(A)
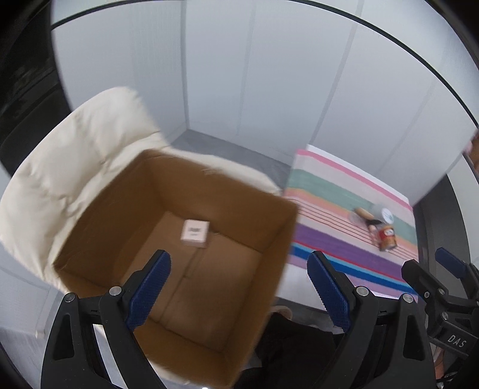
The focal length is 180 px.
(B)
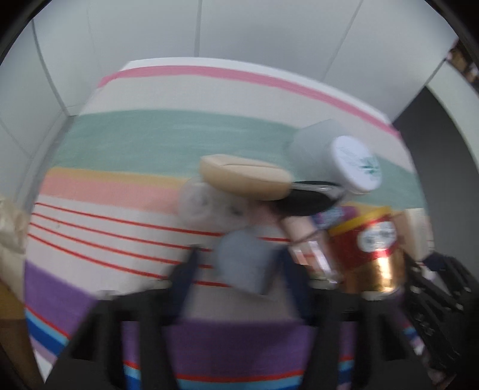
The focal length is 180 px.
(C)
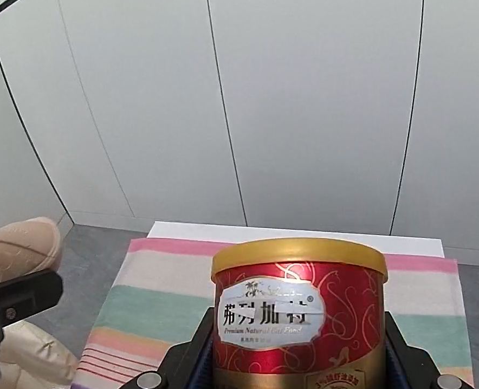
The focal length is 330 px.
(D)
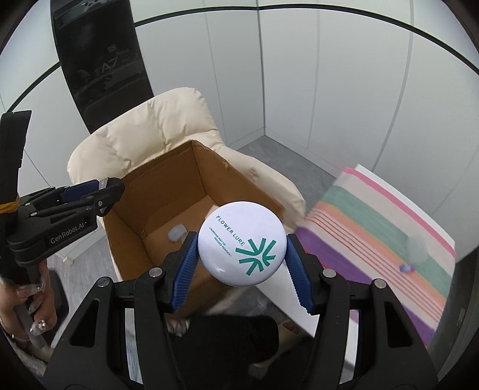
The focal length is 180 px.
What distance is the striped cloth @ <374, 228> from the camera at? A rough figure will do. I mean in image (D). 15 inches.
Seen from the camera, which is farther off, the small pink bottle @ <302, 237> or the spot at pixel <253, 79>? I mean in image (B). The spot at pixel <253, 79>.
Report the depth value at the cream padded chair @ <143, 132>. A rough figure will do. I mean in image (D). 19 inches.
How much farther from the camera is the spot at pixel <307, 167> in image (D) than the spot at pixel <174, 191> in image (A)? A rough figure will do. 31 inches.
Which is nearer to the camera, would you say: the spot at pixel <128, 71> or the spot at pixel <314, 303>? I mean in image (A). The spot at pixel <314, 303>.
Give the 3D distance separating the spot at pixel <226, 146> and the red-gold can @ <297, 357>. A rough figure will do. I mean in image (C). 33 inches.
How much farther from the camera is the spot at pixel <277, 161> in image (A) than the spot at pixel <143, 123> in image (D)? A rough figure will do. 27 inches.
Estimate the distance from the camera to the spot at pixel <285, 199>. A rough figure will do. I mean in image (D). 17 inches.
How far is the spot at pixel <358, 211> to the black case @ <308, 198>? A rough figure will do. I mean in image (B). 3 inches.
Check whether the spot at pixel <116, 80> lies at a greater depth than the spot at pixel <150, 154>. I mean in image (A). Yes.
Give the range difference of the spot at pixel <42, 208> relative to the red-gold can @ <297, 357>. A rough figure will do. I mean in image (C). 46 inches.
